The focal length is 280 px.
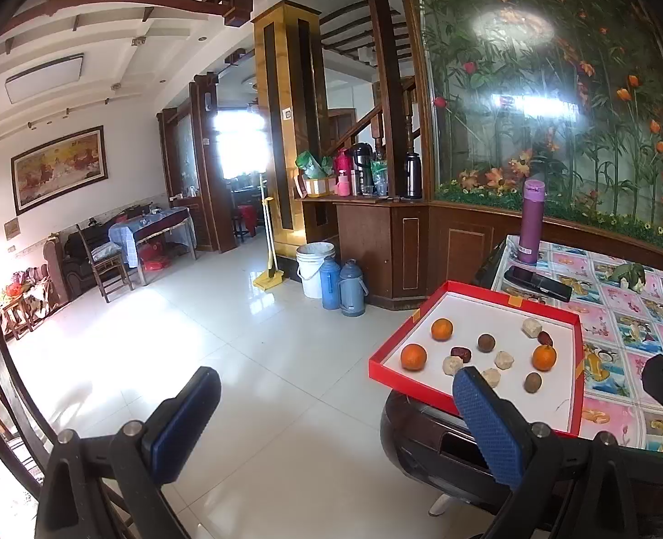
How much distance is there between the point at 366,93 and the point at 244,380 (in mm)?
5721

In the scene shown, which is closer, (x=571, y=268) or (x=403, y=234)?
(x=571, y=268)

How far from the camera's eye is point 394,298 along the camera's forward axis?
1.875 meters

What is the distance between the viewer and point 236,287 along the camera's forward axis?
2.518m

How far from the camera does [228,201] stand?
142.90 inches

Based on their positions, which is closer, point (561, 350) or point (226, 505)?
point (561, 350)

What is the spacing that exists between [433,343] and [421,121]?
1572 millimetres

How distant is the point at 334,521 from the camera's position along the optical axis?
2.170ft

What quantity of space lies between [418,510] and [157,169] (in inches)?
219.06

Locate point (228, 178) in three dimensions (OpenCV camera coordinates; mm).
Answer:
(-1535, -1375, 3825)

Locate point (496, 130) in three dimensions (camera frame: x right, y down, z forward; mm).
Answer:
(940, -819, 1262)

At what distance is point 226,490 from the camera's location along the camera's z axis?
30.50 inches

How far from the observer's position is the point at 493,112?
1233mm

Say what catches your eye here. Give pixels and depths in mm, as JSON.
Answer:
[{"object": "white tiled floor", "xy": [258, 338], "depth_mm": 1745}]

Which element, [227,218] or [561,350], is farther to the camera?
[227,218]

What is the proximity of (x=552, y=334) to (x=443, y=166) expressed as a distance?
1495 mm

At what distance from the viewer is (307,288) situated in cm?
218.7

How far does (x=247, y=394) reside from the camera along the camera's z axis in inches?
50.40
